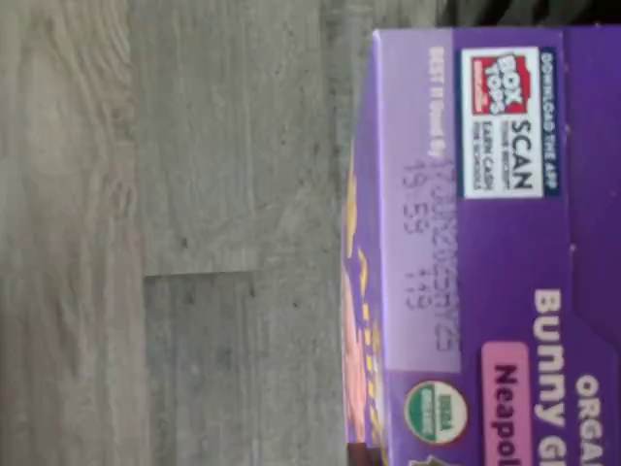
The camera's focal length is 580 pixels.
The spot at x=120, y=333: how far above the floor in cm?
0.0
